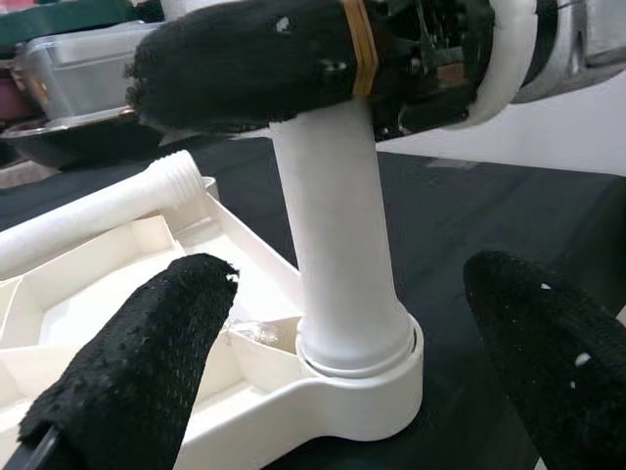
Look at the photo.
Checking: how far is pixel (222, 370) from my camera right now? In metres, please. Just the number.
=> 0.214
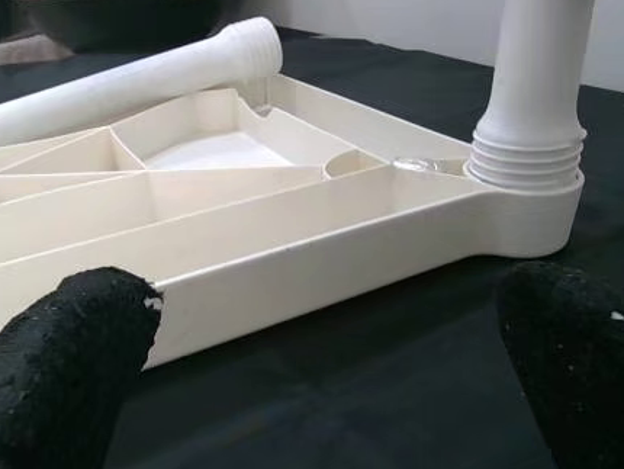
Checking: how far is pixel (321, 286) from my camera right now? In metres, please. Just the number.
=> 0.247
